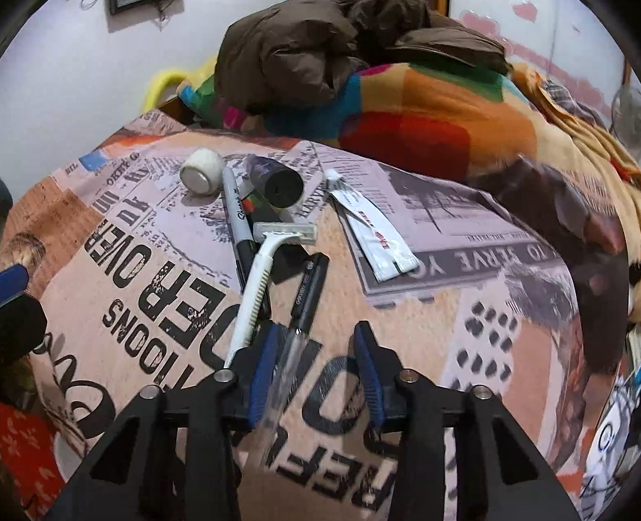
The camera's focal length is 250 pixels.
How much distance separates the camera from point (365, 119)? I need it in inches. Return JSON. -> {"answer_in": 11.4}
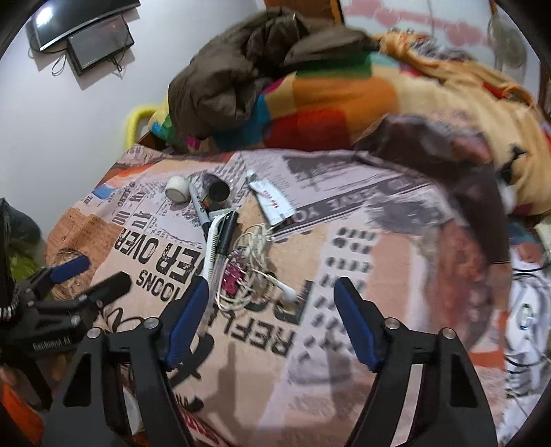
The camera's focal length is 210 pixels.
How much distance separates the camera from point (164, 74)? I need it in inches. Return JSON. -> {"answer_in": 42.1}
